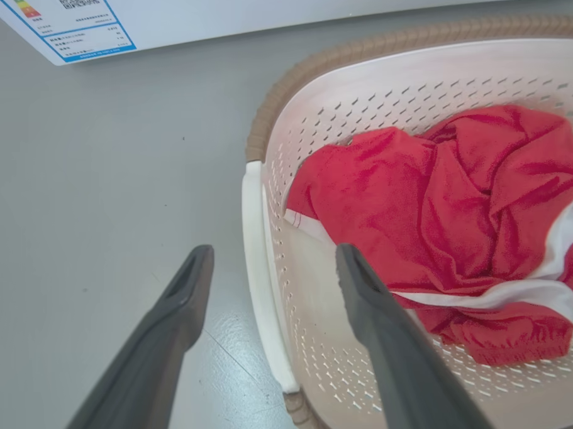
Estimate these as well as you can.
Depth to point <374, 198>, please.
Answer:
28.5 centimetres
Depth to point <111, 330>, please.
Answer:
28.2 centimetres
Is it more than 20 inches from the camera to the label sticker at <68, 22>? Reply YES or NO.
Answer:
NO
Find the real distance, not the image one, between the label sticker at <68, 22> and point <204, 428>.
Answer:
37.4 centimetres
